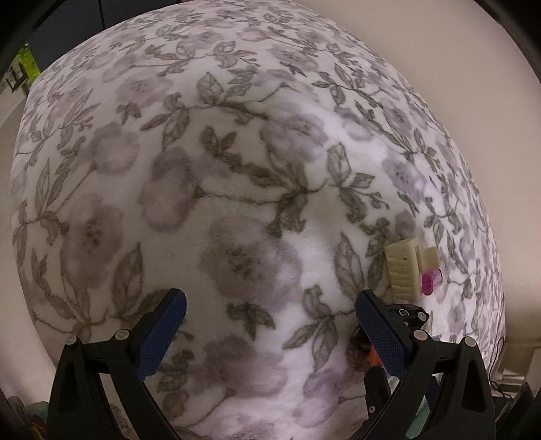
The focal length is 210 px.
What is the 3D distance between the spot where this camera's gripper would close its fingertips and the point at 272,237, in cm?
3.5

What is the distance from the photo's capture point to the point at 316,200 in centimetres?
16.1

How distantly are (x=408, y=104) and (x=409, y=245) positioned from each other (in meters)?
0.290

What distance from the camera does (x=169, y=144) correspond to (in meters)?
0.142

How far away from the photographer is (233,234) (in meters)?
0.141

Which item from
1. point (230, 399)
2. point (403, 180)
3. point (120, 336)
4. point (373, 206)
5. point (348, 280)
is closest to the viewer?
point (120, 336)

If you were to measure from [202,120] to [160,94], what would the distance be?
64 mm

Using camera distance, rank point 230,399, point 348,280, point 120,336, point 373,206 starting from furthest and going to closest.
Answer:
point 373,206
point 348,280
point 230,399
point 120,336

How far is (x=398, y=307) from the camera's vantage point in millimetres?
147

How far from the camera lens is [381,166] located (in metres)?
0.189

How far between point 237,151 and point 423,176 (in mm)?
219

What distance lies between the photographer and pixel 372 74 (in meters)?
0.245

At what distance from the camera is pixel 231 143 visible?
0.154 metres

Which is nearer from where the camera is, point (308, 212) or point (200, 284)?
point (200, 284)

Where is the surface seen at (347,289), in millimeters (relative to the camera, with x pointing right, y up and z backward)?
(61, -45, -152)

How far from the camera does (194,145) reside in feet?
0.482

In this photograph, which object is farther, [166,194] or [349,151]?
[349,151]

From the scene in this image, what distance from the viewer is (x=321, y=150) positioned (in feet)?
0.565

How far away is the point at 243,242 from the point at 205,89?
0.507ft

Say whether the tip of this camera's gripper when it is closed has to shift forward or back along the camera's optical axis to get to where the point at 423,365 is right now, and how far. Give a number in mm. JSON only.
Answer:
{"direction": "back", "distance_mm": 85}

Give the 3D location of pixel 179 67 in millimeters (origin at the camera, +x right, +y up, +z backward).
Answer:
(-102, 186, -162)

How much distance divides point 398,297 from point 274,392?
132 mm

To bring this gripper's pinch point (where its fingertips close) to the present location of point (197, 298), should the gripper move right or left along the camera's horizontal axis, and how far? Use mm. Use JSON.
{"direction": "left", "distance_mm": 47}

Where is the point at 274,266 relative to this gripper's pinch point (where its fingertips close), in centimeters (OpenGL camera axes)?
(0.4, 1.1, -1.2)

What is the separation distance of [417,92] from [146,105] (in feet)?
1.619

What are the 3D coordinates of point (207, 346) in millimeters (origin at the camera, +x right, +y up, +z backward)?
(-42, -76, -121)
